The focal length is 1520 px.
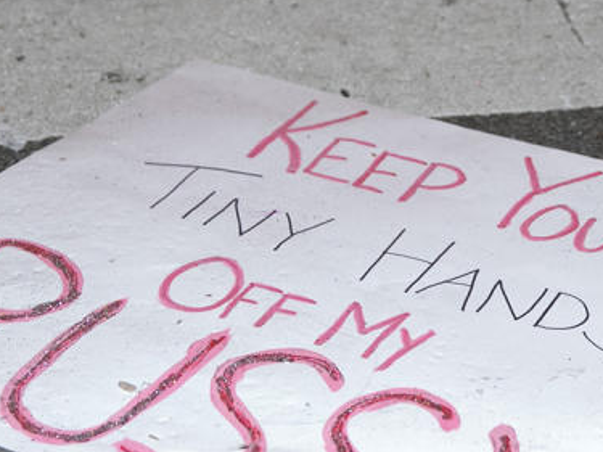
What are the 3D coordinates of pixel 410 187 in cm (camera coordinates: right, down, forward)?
(17, -6, 230)

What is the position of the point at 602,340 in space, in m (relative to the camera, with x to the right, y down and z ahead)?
(0.39, 0.15, 1.93)

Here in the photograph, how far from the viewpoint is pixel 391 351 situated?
1.93 metres

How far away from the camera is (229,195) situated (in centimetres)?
229

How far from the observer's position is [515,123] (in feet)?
8.11

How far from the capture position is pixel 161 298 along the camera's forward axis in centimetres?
206

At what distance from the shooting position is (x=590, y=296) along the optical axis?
2.02m

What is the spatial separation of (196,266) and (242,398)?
12.2 inches

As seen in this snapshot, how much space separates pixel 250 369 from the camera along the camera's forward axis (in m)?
1.91

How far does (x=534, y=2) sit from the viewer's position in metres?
2.85

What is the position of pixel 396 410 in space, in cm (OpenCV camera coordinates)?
(11, 22, 182)

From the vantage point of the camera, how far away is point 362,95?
2.58m

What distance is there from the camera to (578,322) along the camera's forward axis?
6.45 feet

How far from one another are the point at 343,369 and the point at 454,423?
0.59 feet
